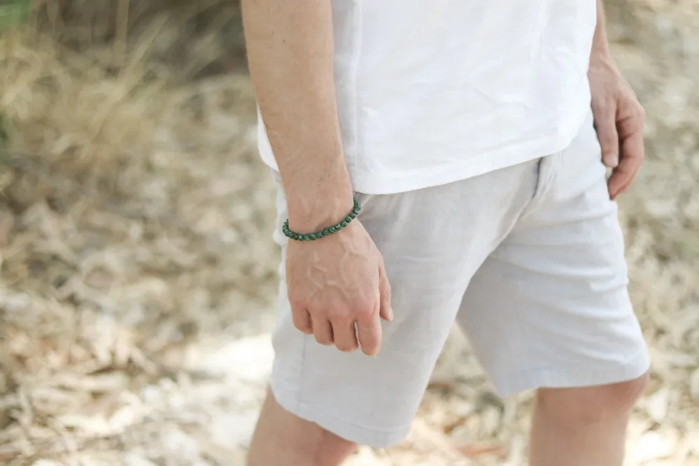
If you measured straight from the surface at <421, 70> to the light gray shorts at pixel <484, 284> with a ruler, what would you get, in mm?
299 mm
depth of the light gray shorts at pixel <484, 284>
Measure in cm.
126.8 cm
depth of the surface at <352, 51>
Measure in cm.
103.3 cm
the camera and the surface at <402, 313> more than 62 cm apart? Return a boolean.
True
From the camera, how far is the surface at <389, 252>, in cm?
112.1 cm
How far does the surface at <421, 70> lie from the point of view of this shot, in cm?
104.4 cm
